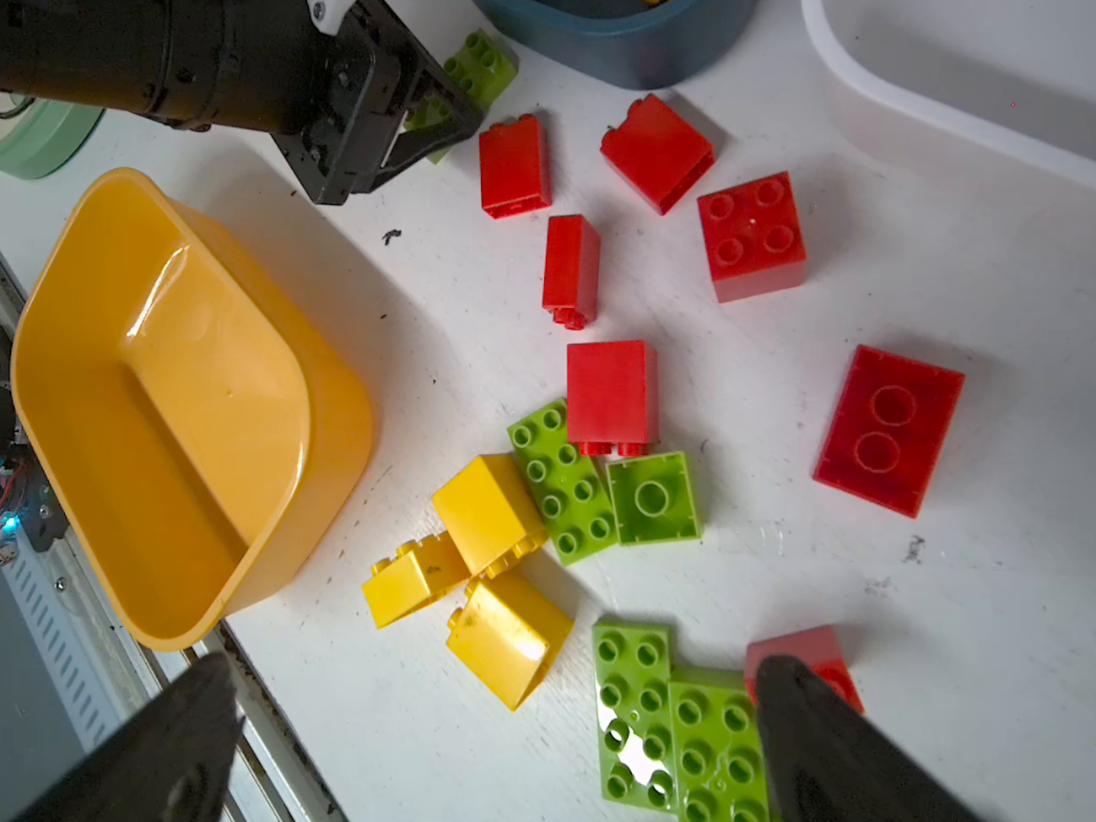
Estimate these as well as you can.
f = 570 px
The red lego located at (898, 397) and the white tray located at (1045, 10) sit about 14.3 cm from each other.
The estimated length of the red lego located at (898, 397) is 4.8 cm.
